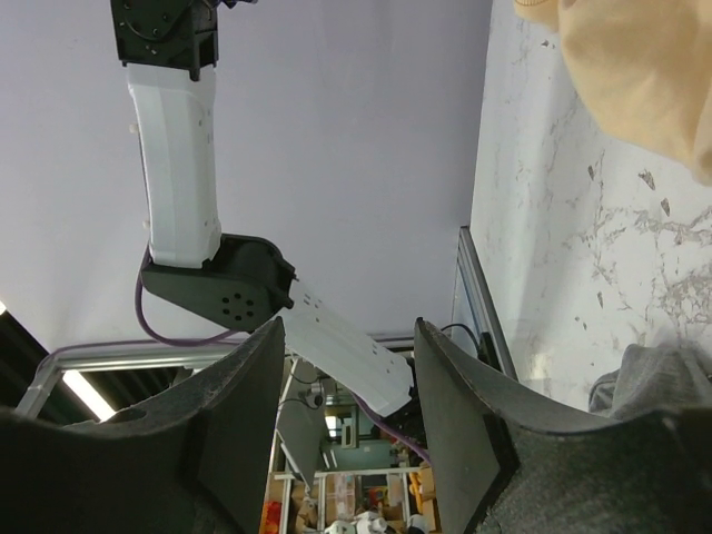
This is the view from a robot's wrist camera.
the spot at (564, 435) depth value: 0.044 m
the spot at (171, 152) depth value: 0.363 m
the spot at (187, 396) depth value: 0.084 m
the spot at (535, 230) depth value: 0.401 m
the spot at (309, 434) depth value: 1.028 m
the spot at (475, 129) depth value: 0.632 m
